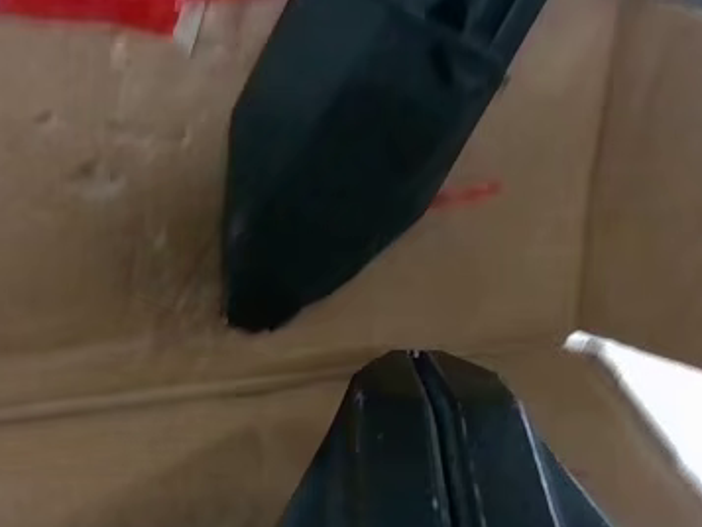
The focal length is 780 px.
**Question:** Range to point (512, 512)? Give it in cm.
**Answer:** 6.2

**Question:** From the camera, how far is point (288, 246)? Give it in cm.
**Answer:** 10.7

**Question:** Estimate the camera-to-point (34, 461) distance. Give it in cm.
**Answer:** 10.8

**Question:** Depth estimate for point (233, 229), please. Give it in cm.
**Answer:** 10.7

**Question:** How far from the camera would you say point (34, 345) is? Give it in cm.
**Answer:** 11.2

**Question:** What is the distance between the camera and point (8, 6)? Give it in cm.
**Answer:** 9.7

